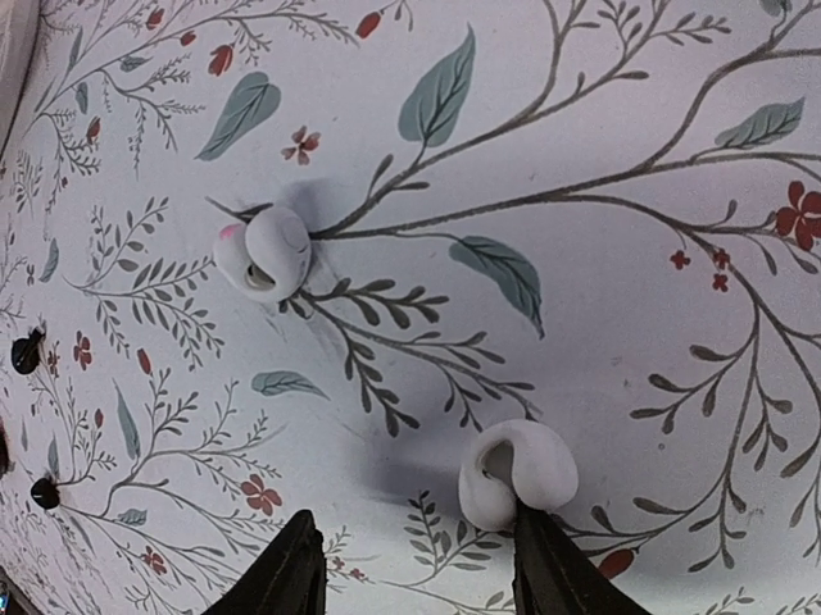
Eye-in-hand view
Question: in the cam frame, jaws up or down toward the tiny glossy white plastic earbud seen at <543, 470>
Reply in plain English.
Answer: Nudge it up.

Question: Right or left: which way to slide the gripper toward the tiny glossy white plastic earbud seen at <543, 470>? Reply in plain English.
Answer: Right, no doubt.

